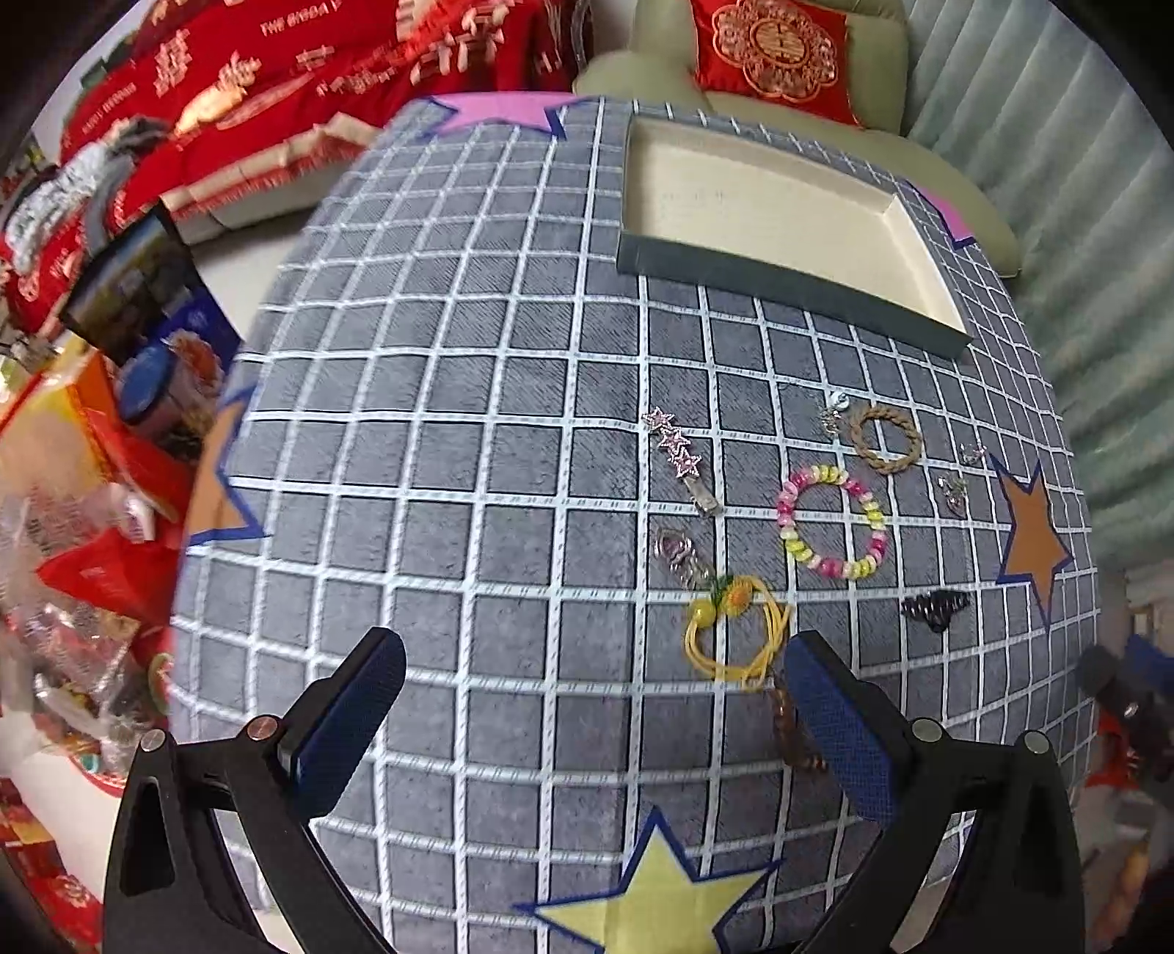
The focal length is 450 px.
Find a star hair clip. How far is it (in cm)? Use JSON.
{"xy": [674, 442], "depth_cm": 22.4}
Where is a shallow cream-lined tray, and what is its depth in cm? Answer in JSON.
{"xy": [719, 210], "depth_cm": 29.4}
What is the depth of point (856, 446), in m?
0.24
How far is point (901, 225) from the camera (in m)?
0.31
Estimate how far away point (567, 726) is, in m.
0.18
